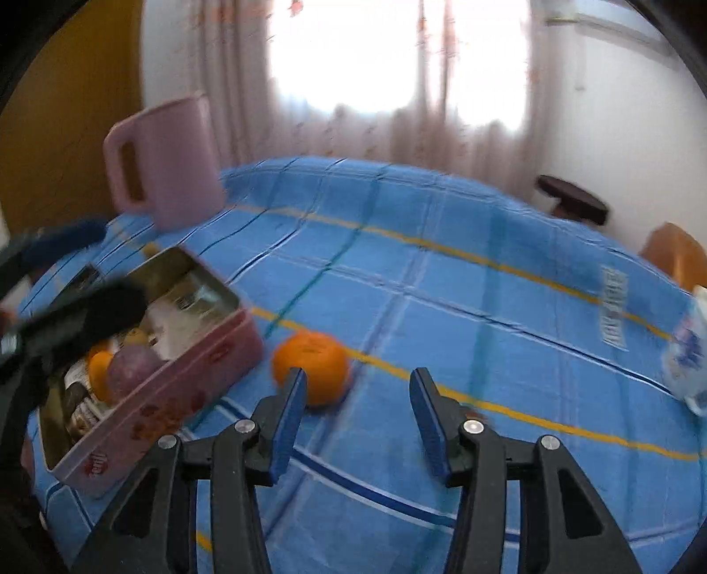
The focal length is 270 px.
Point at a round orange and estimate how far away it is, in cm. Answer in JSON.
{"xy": [317, 353], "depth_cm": 14.9}
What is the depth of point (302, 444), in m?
0.139
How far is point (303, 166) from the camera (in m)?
0.370
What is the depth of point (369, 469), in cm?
12.8
